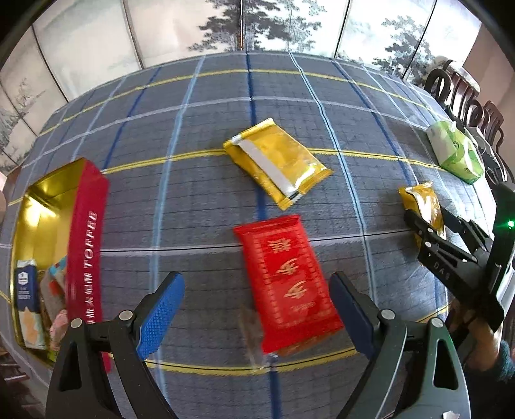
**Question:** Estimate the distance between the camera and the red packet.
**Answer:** 12.5 cm

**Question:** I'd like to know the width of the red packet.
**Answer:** 5.4 cm

